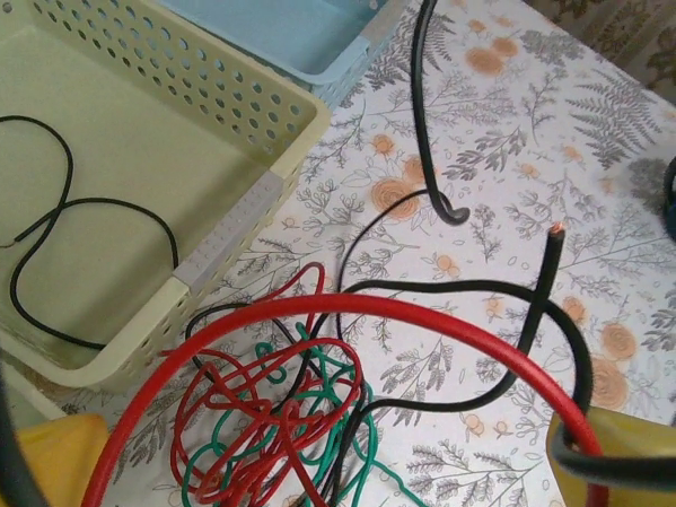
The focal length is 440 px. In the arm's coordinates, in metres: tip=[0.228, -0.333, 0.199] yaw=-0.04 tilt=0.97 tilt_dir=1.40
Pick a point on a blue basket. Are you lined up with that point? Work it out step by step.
Blue basket: at (321, 44)
Spot straight below the gripper: (271, 483)
Offset right in the picture: about 0.031 m
Offset up in the picture: about 0.378 m
Picture right, in the arm's axes = (cos(yaw), sin(yaw)) = (cos(-0.04), sin(-0.04)) = (0.999, -0.040)
Picture up, in the arm's axes = (-sin(yaw), cos(yaw)) = (0.040, 0.999)
Move = offset right * picture right + offset up * picture up = 0.031 * (0.999, -0.040) + 0.378 * (0.040, 0.999) = (0.046, 0.376) m
New position = tip + move = (0.228, -0.333) + (0.046, 0.376) = (0.274, 0.043) m
Distance to move = sqrt(0.046^2 + 0.376^2) = 0.379 m
Lined up (within 0.02 m)? 0.379 >= 0.02, so no
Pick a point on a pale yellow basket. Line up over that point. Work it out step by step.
Pale yellow basket: at (177, 127)
Spot straight below the gripper: (271, 483)
Offset right in the picture: about -0.084 m
Offset up in the picture: about 0.252 m
Picture right, in the arm's axes = (cos(yaw), sin(yaw)) = (cos(-0.04), sin(-0.04)) = (0.999, -0.040)
Picture up, in the arm's axes = (-sin(yaw), cos(yaw)) = (0.040, 0.999)
Move = offset right * picture right + offset up * picture up = -0.084 * (0.999, -0.040) + 0.252 * (0.040, 0.999) = (-0.074, 0.255) m
New position = tip + move = (0.228, -0.333) + (-0.074, 0.255) = (0.154, -0.078) m
Distance to move = sqrt((-0.074)^2 + 0.255^2) = 0.266 m
Already lined up (within 0.02 m)? 0.266 >= 0.02, so no
